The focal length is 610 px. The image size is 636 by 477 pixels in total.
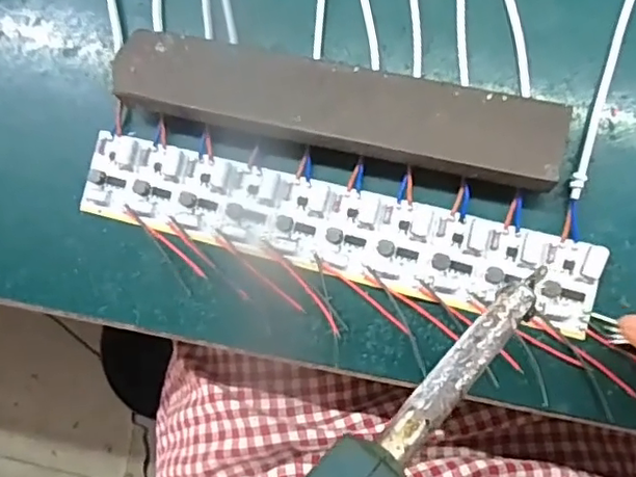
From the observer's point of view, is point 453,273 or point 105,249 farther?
point 105,249

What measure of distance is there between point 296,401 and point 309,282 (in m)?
0.101

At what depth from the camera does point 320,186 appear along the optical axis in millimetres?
285

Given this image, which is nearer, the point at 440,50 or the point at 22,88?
the point at 440,50

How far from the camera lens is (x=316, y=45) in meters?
0.290

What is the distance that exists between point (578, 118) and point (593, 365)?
107 mm

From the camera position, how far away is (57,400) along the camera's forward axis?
3.498ft

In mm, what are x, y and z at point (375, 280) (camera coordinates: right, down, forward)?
(26, 19, 276)

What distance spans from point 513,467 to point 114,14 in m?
0.317

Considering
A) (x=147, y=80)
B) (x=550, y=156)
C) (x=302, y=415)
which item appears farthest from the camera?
(x=302, y=415)

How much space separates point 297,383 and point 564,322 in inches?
5.97

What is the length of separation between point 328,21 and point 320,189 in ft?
0.266

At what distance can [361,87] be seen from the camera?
0.877 feet

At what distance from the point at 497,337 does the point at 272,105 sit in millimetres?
137

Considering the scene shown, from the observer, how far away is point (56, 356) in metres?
1.068

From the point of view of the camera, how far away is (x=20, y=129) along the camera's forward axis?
1.028 feet

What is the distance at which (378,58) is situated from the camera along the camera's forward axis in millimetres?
286

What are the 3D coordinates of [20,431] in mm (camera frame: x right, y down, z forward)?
(-526, 342, 1071)

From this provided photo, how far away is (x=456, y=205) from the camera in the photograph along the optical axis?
27.3cm

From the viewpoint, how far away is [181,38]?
28.3cm

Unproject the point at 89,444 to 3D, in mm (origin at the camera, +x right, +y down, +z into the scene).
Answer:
(-404, 365, 1075)

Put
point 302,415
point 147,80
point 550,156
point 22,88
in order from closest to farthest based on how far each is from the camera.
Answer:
1. point 550,156
2. point 147,80
3. point 22,88
4. point 302,415
